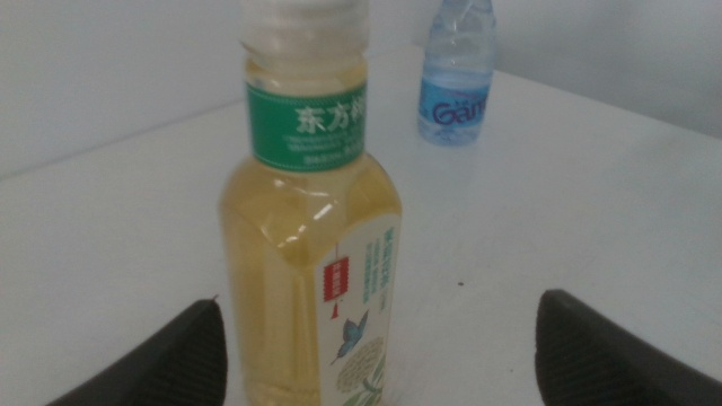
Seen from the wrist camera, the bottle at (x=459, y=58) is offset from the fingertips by 3.2 in to the right.
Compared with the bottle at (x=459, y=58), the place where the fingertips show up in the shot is lower.
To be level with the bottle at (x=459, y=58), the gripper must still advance 13.6 in.
